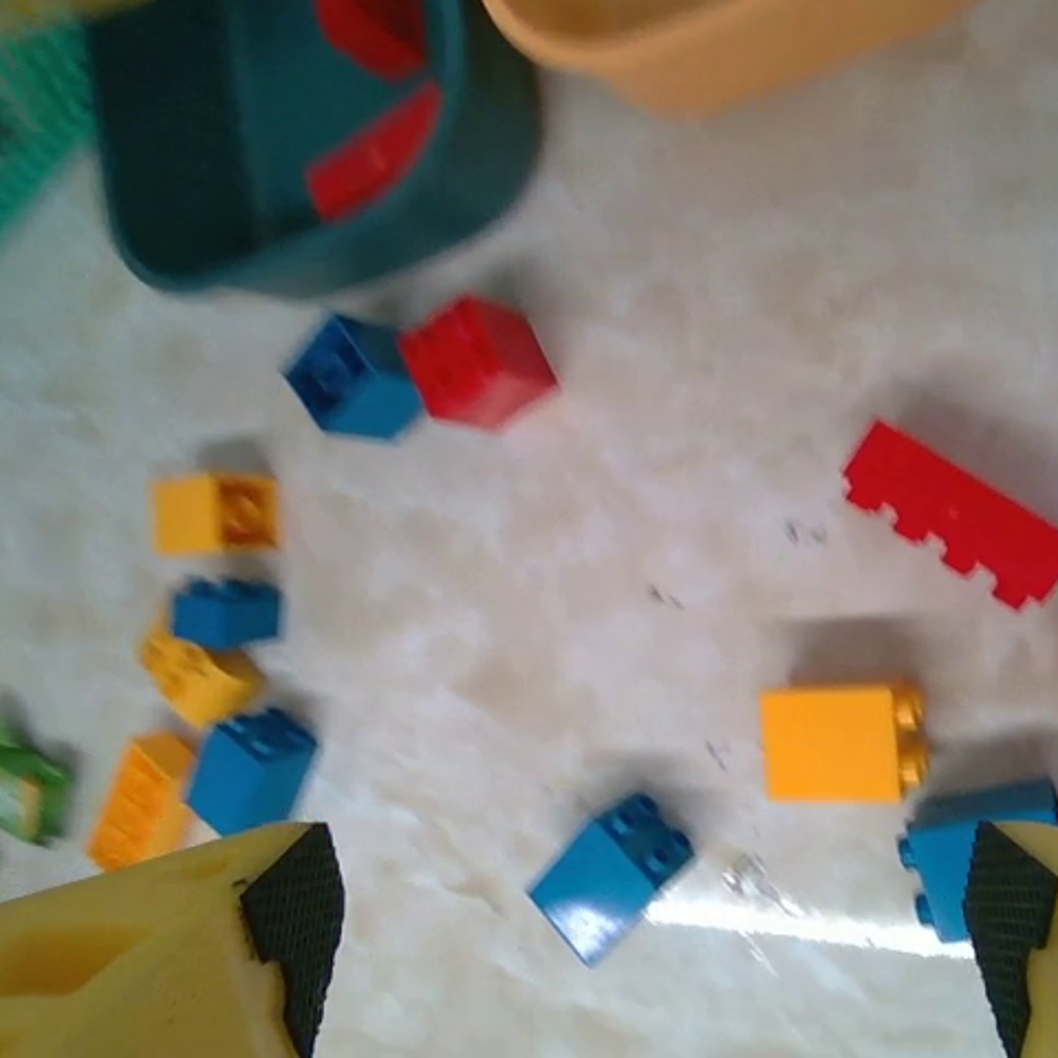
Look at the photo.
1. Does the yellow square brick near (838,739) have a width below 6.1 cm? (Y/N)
Y.
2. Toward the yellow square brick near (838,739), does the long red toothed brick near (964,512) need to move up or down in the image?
Down.
